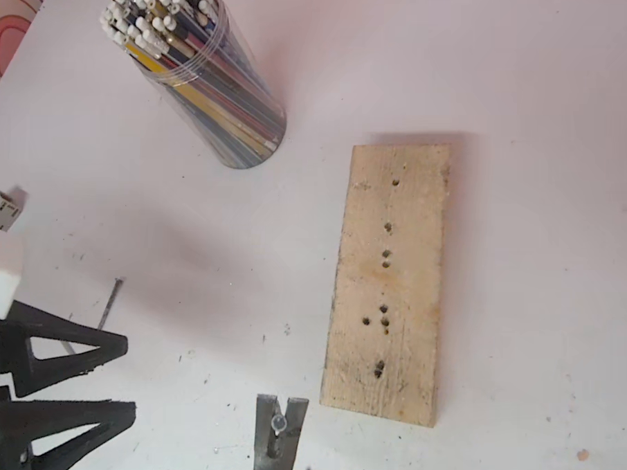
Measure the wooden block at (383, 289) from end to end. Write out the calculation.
True size ≈ 20.0 cm
Endpoints: (376, 415), (393, 145)
Size in pixels = √((393 - 376)² + (415 - 145)²) = 271 px
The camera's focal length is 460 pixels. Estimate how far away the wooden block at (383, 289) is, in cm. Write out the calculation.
Distance from the camera = focal length × true size / size in pixels = 460 × 20.0 / 271 = 33.9 cm
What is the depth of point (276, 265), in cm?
43.5
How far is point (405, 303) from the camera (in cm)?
34.5
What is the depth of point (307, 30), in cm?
51.0
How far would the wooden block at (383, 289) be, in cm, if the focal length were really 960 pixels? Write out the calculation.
Distance from the camera = focal length × true size / size in pixels = 960 × 20.0 / 271 = 70.8 cm
